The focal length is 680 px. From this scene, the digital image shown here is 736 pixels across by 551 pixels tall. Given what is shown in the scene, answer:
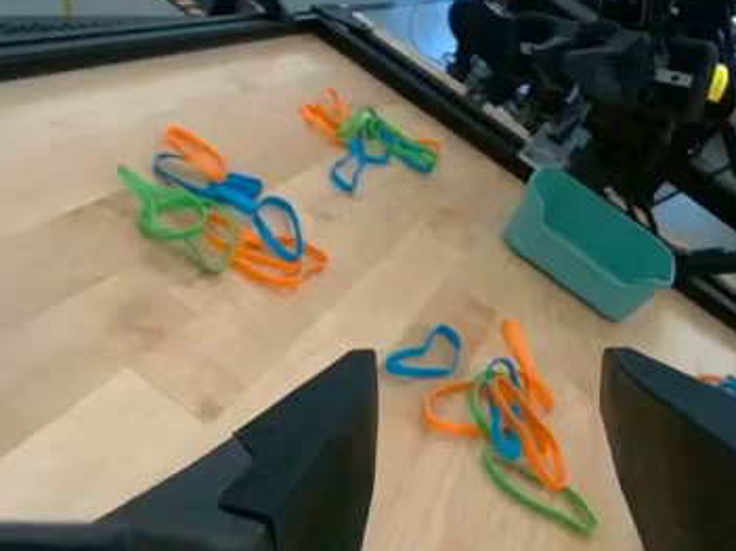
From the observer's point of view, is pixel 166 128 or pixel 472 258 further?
pixel 472 258

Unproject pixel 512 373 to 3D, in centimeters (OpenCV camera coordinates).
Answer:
(10.0, 6.7, 46.0)

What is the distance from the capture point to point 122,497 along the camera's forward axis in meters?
0.280

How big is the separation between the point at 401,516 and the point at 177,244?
20.3 cm

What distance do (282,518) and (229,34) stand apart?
65.5 centimetres

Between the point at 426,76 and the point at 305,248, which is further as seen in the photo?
the point at 426,76

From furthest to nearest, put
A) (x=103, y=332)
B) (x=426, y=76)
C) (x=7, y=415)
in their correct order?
(x=426, y=76) → (x=103, y=332) → (x=7, y=415)

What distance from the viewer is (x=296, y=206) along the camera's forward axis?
500mm

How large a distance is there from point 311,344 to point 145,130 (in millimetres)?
203

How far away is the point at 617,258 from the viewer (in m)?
0.658

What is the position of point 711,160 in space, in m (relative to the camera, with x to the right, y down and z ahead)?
(0.544, -0.182, 1.028)

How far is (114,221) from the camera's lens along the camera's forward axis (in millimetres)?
399

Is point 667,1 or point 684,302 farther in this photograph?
point 684,302

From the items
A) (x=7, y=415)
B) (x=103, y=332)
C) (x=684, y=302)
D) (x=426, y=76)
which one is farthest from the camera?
(x=426, y=76)

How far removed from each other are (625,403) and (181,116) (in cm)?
47.8

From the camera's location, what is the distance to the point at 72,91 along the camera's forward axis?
1.561 feet

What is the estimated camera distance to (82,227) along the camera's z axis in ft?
1.262

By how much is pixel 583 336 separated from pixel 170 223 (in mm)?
339

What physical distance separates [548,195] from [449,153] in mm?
117

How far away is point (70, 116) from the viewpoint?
452 mm

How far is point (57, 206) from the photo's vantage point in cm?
38.6

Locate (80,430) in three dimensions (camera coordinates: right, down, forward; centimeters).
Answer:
(-11.9, 6.5, 29.4)

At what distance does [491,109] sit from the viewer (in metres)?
0.900
